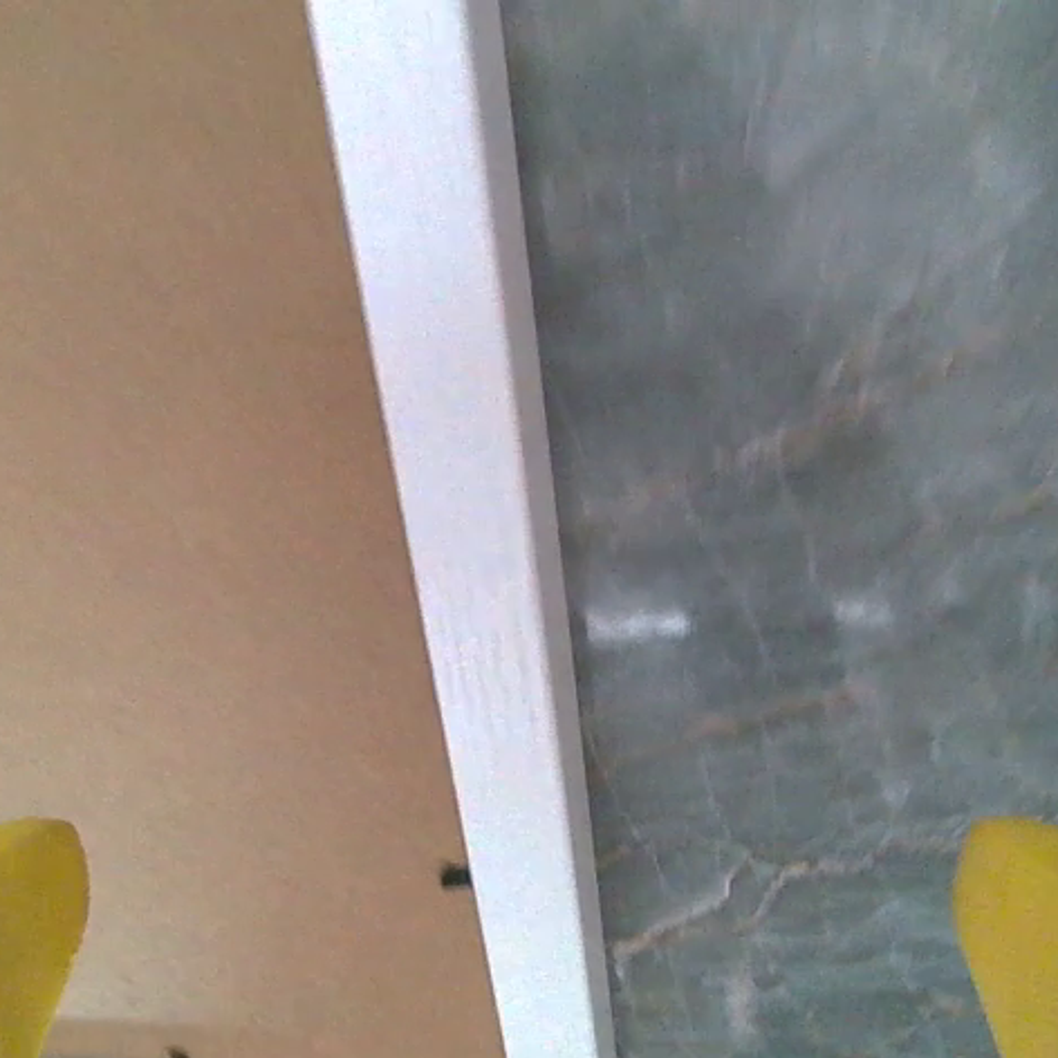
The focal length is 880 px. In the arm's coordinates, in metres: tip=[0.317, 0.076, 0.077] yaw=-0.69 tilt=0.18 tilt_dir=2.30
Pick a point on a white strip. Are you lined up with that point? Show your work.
White strip: at (411, 68)
Spot straight below the gripper: (584, 579)
Gap right in the image ≈ -0.023 m
Gap up in the image ≈ 0.078 m
Image right, in the arm's axes = (cos(yaw), sin(yaw)) = (cos(-0.69), sin(-0.69)) = (0.771, -0.637)
Image up, in the arm's axes = (-sin(yaw), cos(yaw)) = (0.637, 0.771)
Move = gap right × image right + gap up × image up = -0.023 × (0.771, -0.637) + 0.078 × (0.637, 0.771) = (0.032, 0.075) m
Goal = tip + move = (0.317, 0.076) + (0.032, 0.075) = (0.349, 0.151) m
Length of the move = √(0.032² + 0.075²) = 0.082 m
Lined up (within 0.02 m)? 0.082 ≥ 0.02, so no
